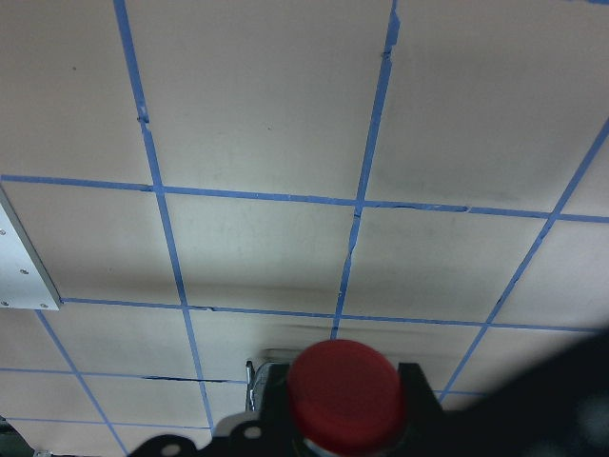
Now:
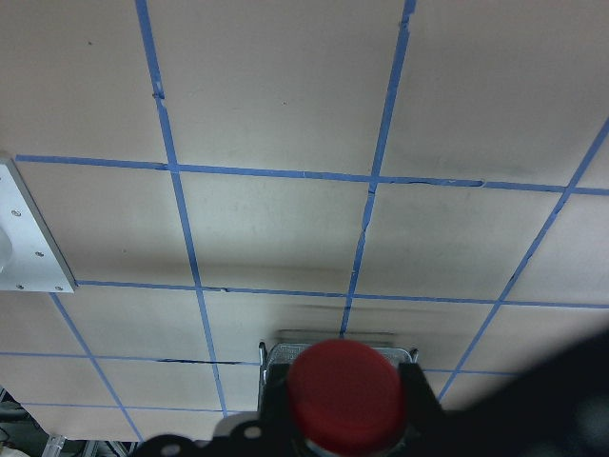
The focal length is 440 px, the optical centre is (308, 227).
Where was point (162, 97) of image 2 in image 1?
[146, 121]
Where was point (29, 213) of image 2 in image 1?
[14, 232]
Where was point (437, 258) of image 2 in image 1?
[423, 281]
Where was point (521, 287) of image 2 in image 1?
[509, 309]
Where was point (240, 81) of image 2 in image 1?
[224, 106]
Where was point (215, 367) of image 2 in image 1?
[202, 384]
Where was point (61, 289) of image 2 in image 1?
[46, 307]
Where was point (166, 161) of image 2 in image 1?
[152, 183]
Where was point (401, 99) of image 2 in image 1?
[385, 126]
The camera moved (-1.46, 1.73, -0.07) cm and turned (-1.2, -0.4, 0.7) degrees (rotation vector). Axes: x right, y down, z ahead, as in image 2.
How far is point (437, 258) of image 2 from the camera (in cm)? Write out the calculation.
Same point in image 1: (423, 281)
Lens distortion: small
Corrected for the turn = (423, 281) rotated by (1.2, 0.4, -0.7) degrees = (427, 270)
Disparity in y = 270 - 258 = 12 px
Pixels from centre = 270 - 227 = 43 px
Depth = (focal length * move down - pixels from centre * move ahead) / disparity = (440 * 1.73 - 43 * (-0.07)) / 12 = (761.2 - (-3.01)) / 12 = 764.21 / 12 = 63.7 cm
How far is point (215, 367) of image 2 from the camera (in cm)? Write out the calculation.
Same point in image 1: (202, 384)
Lens distortion: small
Corrected for the turn = (202, 384) rotated by (1.2, 0.4, -0.7) degrees = (208, 375)
Disparity in y = 375 - 367 = 8 px, too small to triangulate
Estimated depth ~ 87.5 cm
